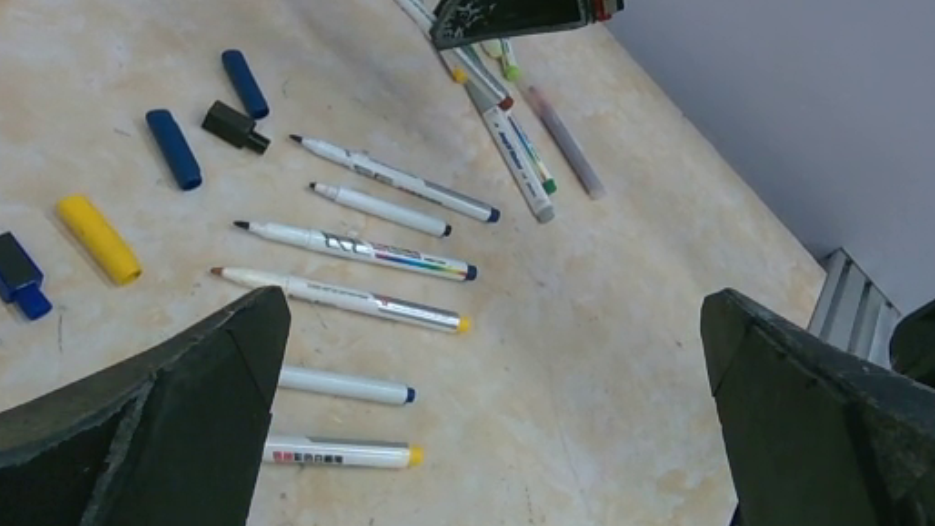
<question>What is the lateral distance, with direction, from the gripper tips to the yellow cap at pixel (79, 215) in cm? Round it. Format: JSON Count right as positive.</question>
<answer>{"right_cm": -17}</answer>
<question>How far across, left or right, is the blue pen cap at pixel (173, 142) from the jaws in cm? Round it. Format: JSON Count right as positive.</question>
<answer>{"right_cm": -15}</answer>
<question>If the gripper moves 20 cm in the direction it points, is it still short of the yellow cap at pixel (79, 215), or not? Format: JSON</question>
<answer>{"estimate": false}</answer>
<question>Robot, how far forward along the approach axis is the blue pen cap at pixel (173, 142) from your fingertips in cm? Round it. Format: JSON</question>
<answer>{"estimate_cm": 16}</answer>
